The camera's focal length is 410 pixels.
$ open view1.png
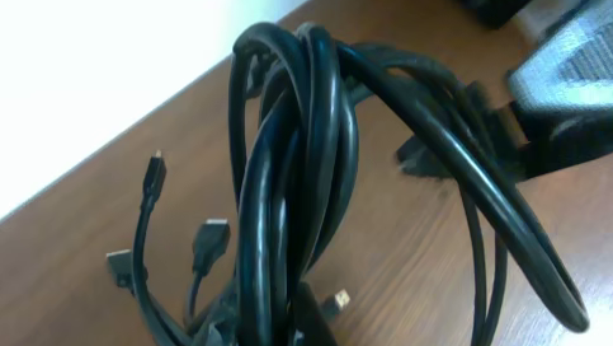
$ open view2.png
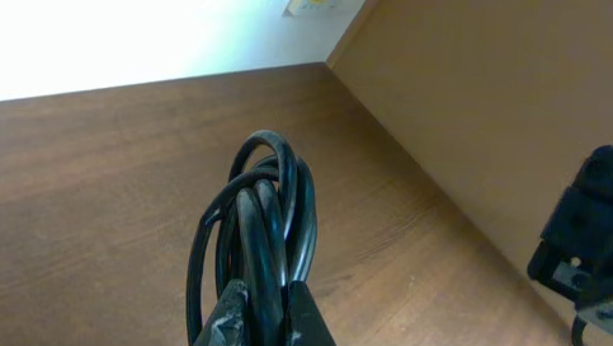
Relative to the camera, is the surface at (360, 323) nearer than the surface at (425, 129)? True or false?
True
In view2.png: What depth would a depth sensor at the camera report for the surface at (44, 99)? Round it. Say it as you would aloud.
Fifty-two centimetres
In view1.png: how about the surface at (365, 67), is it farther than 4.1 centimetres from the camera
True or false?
True
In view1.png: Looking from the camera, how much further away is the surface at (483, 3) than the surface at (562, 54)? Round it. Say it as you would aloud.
Nine centimetres
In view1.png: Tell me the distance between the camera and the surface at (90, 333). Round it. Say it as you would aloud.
Forty centimetres
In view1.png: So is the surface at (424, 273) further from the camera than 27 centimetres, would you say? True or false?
True
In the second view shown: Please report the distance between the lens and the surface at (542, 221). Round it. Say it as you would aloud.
Seventy-eight centimetres
